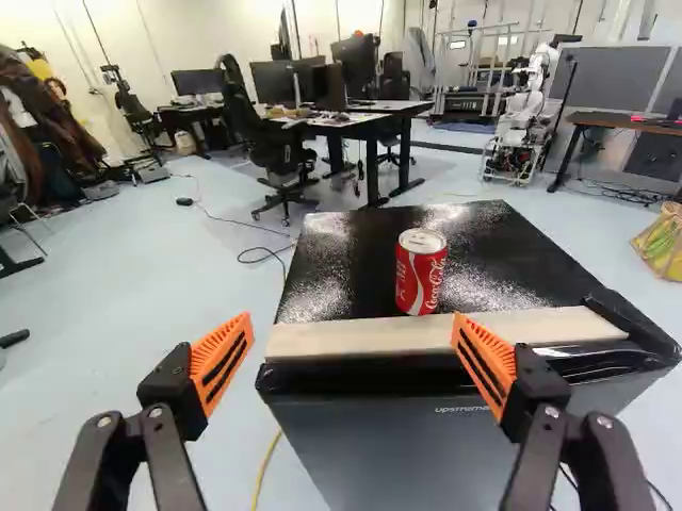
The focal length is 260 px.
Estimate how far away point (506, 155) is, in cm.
259.6
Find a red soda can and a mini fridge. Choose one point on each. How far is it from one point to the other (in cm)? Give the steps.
Red soda can: at (421, 274), depth: about 29.6 cm
Mini fridge: at (394, 446), depth: about 37.1 cm
Difference across the image: about 25.6 cm
Depth difference = 37.1 - 29.6 = 7.5 cm
Straight-line distance = sqrt(difference across the image^2 + depth difference^2) = sqrt(25.6^2 + 7.5^2) = 26.7 cm
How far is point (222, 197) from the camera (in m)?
2.939
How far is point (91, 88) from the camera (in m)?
3.920
